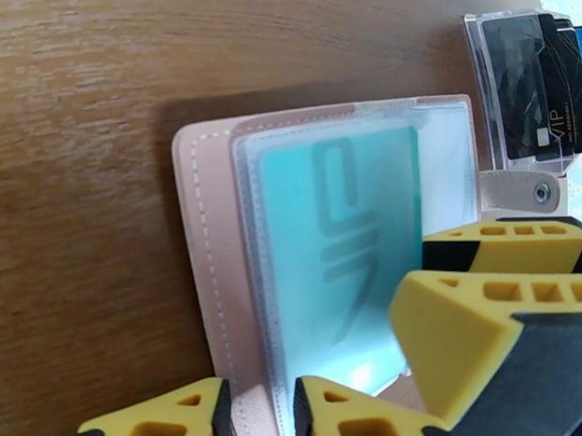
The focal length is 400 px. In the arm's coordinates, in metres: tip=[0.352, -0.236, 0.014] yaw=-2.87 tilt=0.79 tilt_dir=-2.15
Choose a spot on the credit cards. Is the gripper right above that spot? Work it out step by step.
Credit cards: pixel (555, 90)
Spot straight below the gripper: (272, 381)
Offset right in the image ≈ 0.182 m
Offset up in the image ≈ 0.109 m
Image right, in the arm's axes = (cos(yaw), sin(yaw)) = (cos(-2.87), sin(-2.87)) = (-0.963, -0.268)
Image up, in the arm's axes = (-sin(yaw), cos(yaw)) = (0.268, -0.963)
Move = offset right * image right + offset up * image up = 0.182 * (-0.963, -0.268) + 0.109 * (0.268, -0.963) = (-0.146, -0.154) m
Goal = tip + move = (0.352, -0.236) + (-0.146, -0.154) = (0.206, -0.390) m
Distance to move = sqrt((-0.146)^2 + (-0.154)^2) = 0.212 m
Lined up (within 0.02 m)? 0.212 >= 0.02, so no
